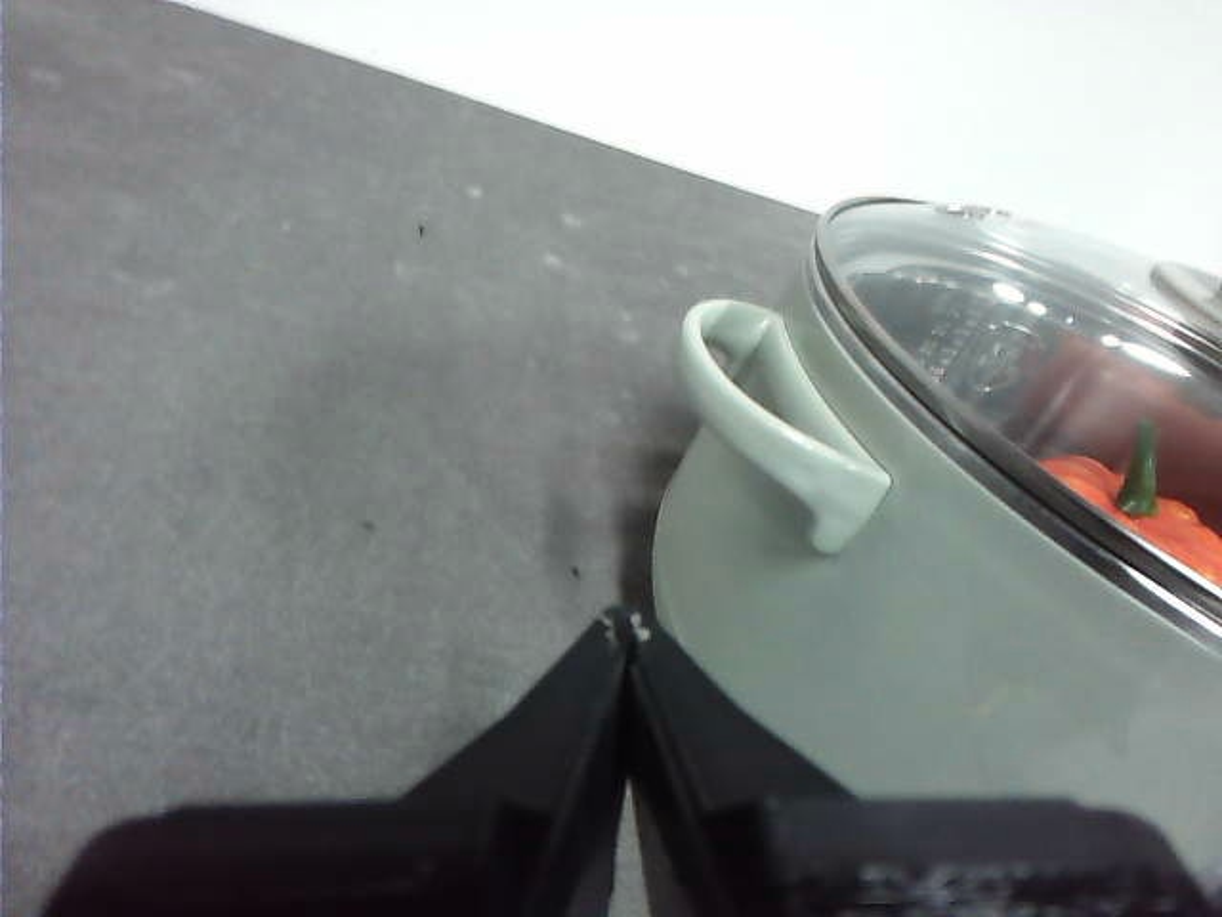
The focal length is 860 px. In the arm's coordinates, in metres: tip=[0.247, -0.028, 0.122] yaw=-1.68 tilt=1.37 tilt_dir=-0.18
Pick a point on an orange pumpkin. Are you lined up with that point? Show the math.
Orange pumpkin: at (1146, 512)
Spot straight below the gripper: below the image
Error right in the image: about 0.167 m
Error up in the image: about 0.115 m
Image right, in the arm's axes = (cos(yaw), sin(yaw)) = (cos(-1.68), sin(-1.68)) = (-0.109, -0.994)
Image up, in the arm's axes = (-sin(yaw), cos(yaw)) = (0.994, -0.109)
Move = error right * image right + error up * image up = 0.167 * (-0.109, -0.994) + 0.115 * (0.994, -0.109) = (0.096, -0.179) m
Goal = tip + move = (0.247, -0.028) + (0.096, -0.179) = (0.343, -0.207) m
Length of the move = sqrt(0.096^2 + (-0.179)^2) = 0.203 m
Lined up (within 0.02 m)? 0.203 >= 0.02, so no
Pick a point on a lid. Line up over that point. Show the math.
Lid: at (993, 325)
Spot straight below the gripper: below the image
Error right in the image: about 0.143 m
Error up in the image: about 0.205 m
Image right, in the arm's axes = (cos(yaw), sin(yaw)) = (cos(-1.68), sin(-1.68)) = (-0.109, -0.994)
Image up, in the arm's axes = (-sin(yaw), cos(yaw)) = (0.994, -0.109)
Move = error right * image right + error up * image up = 0.143 * (-0.109, -0.994) + 0.205 * (0.994, -0.109) = (0.188, -0.164) m
Goal = tip + move = (0.247, -0.028) + (0.188, -0.164) = (0.435, -0.192) m
Length of the move = sqrt(0.188^2 + (-0.164)^2) = 0.249 m
Lined up to begin with (within 0.02 m)? 0.249 >= 0.02, so no
